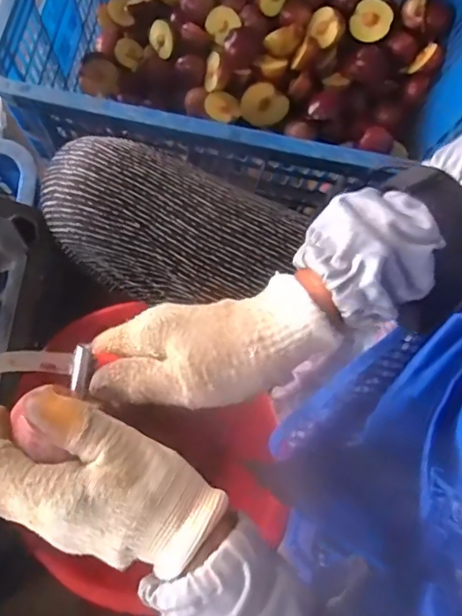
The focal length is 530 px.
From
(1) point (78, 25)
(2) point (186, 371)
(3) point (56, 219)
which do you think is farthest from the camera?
(1) point (78, 25)

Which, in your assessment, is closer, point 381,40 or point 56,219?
point 56,219

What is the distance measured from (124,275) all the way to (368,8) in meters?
0.547

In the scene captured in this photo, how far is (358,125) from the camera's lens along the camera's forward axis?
805 millimetres

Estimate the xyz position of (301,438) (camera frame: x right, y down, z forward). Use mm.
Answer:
(47, 92, 401)

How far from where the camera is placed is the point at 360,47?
713mm

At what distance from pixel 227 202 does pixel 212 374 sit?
156mm

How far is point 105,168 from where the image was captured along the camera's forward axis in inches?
14.28

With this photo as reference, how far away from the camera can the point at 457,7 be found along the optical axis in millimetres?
724

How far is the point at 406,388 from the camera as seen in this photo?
1.272 ft

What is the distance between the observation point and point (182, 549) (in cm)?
25.9

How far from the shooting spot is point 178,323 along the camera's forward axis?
28.7 cm

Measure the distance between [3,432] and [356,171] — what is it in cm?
40.2

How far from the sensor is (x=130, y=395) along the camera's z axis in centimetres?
28.1

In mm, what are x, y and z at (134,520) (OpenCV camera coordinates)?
(-48, 99, 255)

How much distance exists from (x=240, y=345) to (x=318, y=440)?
0.473 ft

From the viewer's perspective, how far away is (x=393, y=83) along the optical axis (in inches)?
29.98

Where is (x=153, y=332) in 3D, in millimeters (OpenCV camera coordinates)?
(-44, 12, 289)

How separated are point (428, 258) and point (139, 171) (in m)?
0.196

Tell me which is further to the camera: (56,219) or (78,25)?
(78,25)

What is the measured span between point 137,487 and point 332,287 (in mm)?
142

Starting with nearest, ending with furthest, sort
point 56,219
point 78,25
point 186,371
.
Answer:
point 186,371
point 56,219
point 78,25
